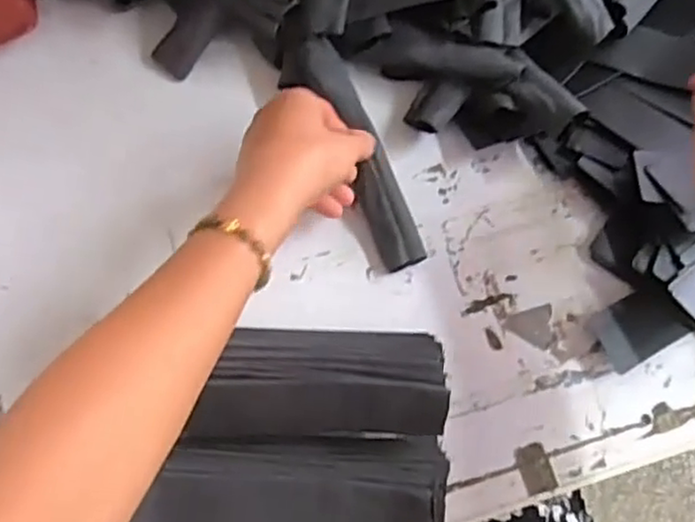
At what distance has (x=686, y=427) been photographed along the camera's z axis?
1.586 feet

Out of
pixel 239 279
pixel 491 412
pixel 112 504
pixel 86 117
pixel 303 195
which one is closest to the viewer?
pixel 112 504

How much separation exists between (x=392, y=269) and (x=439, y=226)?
5.2 cm

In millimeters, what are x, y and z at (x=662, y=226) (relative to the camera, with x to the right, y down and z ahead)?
(232, -25, 503)

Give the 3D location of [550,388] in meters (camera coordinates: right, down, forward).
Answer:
(0.146, 0.092, 0.490)

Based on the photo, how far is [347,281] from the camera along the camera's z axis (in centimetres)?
50.9

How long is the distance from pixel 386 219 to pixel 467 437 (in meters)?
0.165

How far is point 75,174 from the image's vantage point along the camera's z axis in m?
0.533

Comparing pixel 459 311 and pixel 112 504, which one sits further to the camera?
pixel 459 311

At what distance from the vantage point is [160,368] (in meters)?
0.321

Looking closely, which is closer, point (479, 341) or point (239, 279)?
point (239, 279)

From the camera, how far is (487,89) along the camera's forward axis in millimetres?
523

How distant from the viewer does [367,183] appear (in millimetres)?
507

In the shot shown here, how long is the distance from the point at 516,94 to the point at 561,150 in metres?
0.058

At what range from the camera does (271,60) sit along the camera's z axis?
560 millimetres

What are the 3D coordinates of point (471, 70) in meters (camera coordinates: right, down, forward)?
(0.095, -0.145, 0.520)

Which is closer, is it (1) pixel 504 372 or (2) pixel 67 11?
(1) pixel 504 372

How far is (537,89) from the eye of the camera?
50.4 centimetres

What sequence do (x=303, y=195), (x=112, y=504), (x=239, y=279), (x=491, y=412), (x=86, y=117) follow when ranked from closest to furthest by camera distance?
(x=112, y=504), (x=239, y=279), (x=303, y=195), (x=491, y=412), (x=86, y=117)

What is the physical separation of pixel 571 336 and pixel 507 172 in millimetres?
136

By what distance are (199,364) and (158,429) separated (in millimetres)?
39

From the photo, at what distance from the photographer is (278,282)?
50.7 cm

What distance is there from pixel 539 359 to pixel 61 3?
1.569 feet
